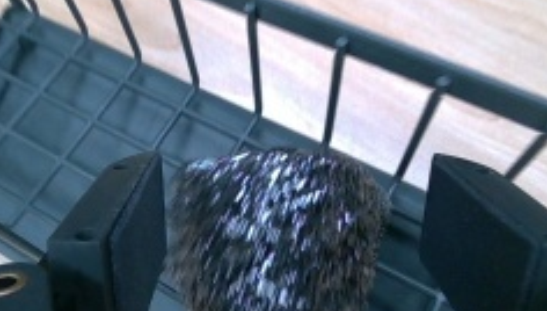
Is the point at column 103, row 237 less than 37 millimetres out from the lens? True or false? False
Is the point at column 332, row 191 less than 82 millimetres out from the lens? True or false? False
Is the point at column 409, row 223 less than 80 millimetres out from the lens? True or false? False
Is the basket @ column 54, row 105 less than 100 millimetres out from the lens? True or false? False
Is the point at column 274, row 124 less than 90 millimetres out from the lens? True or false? False
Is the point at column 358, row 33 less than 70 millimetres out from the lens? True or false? False
